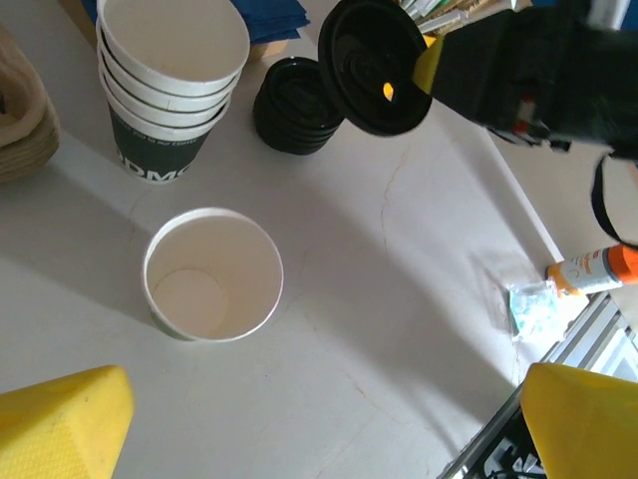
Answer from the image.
To keep a tool well away from the cup, on which side of the black lid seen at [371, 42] should it wait, left or right in the image?
right
When the cup is spotted before the black lid during a straight side-to-side glance across the photo, toward which side, right or left, is the glance moving?
right
Suppose the image is mirrored top-to-bottom; is the black lid then positioned lower in it than the cup?
yes
